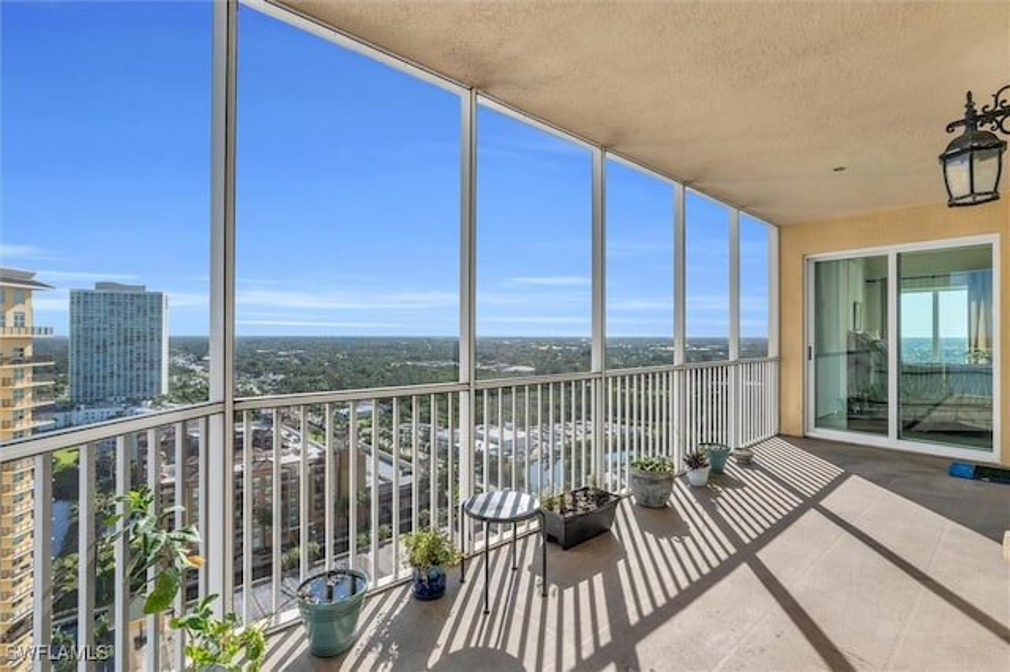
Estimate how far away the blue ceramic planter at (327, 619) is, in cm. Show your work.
Edge pixels: (332, 569), (332, 657)
Physical size ≈ 35.4 cm
Size in the image = 657 − 569 = 88 px
Focal length ≈ 460 px
Distance from the camera = focal length × physical size / size in the image = 460 × 35.4 / 88 = 185.0 cm
